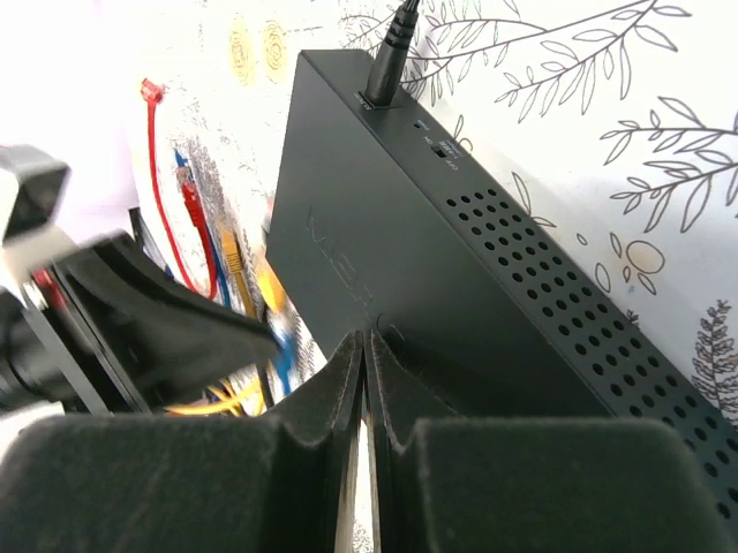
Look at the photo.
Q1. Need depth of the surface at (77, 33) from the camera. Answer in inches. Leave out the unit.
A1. 20.0

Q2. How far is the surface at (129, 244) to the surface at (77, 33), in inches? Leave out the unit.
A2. 15.7

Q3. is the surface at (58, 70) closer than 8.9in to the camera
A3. no

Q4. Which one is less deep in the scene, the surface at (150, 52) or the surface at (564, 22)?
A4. surface at (564, 22)

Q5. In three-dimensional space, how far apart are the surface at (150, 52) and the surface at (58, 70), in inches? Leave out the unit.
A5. 9.3

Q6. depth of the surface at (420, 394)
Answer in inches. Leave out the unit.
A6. 3.6

